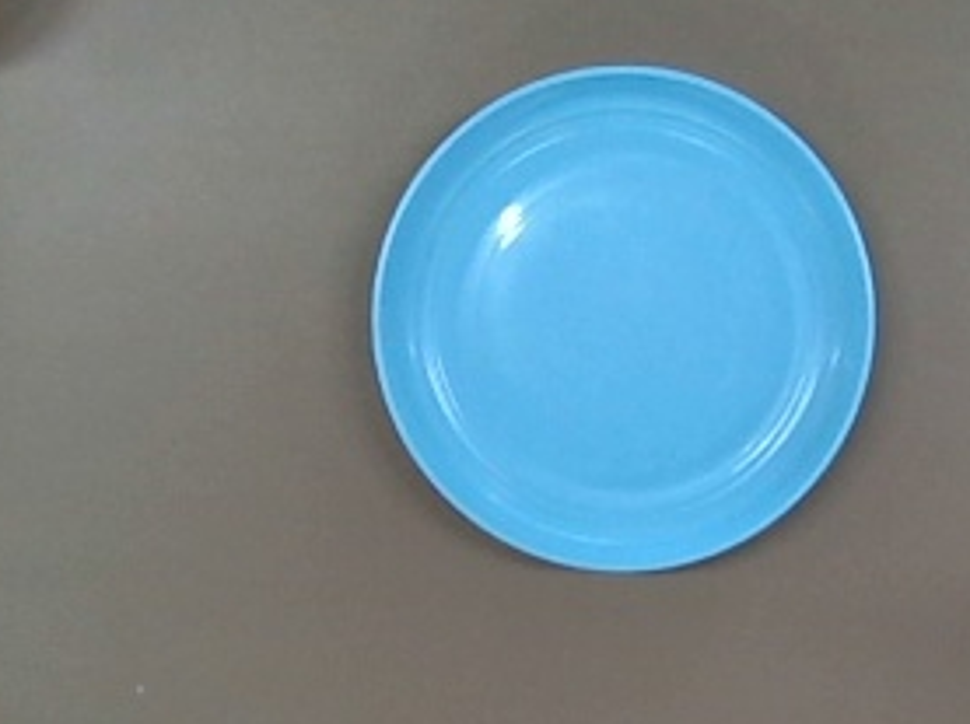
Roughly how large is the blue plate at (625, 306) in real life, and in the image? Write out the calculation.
Physical span: about 20.0 cm
Opposite edges: (625, 68), (625, 568)
Span in the image = 568 - 68 = 500 px
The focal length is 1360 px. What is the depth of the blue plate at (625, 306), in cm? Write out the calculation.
Distance from the camera = focal length * physical span / span in the image = 1360 * 20.0 / 500 = 54.4 cm
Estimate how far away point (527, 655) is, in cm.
58.3
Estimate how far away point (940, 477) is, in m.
0.569
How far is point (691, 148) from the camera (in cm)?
54.1
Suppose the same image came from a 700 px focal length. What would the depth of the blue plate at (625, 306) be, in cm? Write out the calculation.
Distance from the camera = focal length * physical span / span in the image = 700 * 20.0 / 500 = 28.0 cm
